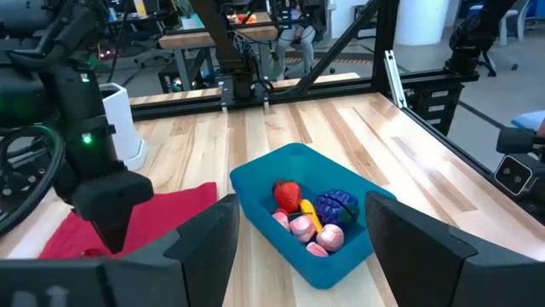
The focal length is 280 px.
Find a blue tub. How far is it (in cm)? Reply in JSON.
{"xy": [294, 163], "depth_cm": 43.9}
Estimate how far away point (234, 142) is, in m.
0.583
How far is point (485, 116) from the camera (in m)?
2.350
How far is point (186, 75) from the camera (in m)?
1.989
